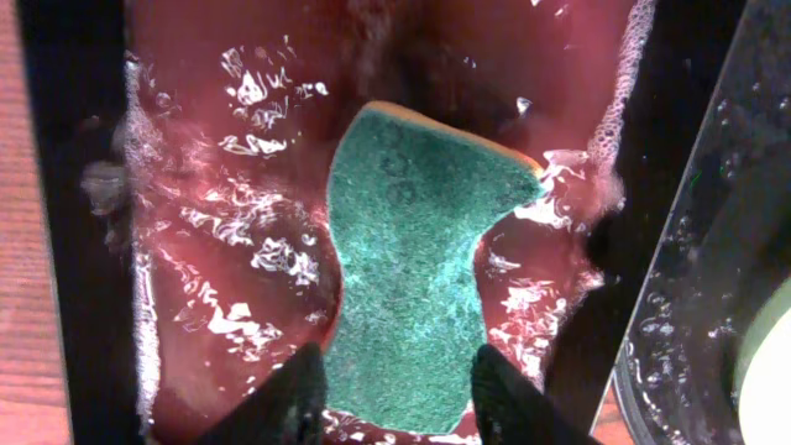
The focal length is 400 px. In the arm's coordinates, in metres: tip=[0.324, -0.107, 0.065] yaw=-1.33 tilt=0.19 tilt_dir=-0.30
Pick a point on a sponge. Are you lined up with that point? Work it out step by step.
Sponge: at (427, 183)
Where the gripper would land: (382, 283)
Error right in the image ≈ 0.014 m
Error up in the image ≈ 0.035 m
Image right, in the arm's axes = (cos(yaw), sin(yaw)) = (cos(-1.33), sin(-1.33)) = (0.238, -0.971)
Image up, in the arm's axes = (-sin(yaw), cos(yaw)) = (0.971, 0.238)
Move = error right × image right + error up × image up = 0.014 × (0.238, -0.971) + 0.035 × (0.971, 0.238) = (0.037, -0.005) m
New position = tip + move = (0.324, -0.107) + (0.037, -0.005) = (0.361, -0.112) m
Distance to move = √(0.037² + (-0.005)²) = 0.037 m
Lined up (within 0.02 m)? 0.037 ≥ 0.02, so no
